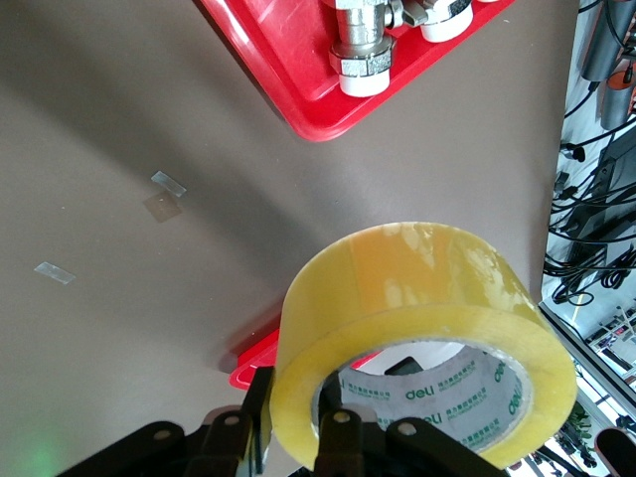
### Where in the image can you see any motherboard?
I can't tell, because I don't see any motherboard.

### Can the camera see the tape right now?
Yes.

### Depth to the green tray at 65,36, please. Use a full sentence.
I can't spot any green tray.

